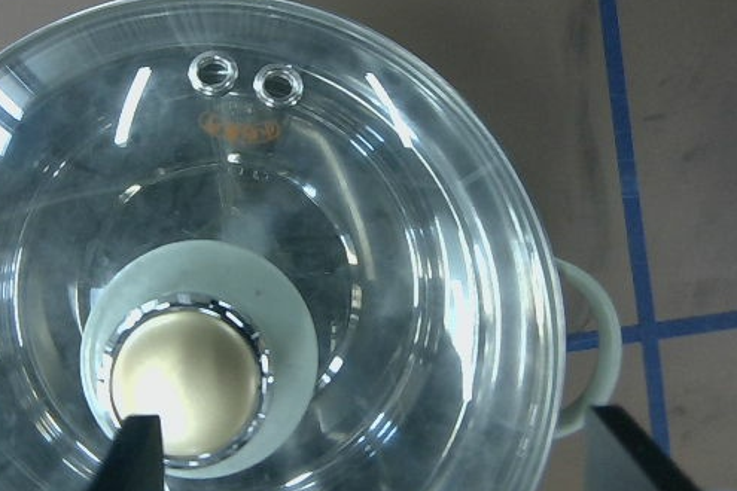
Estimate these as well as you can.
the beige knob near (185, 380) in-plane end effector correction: 5 centimeters to the left, then 0 centimeters up.
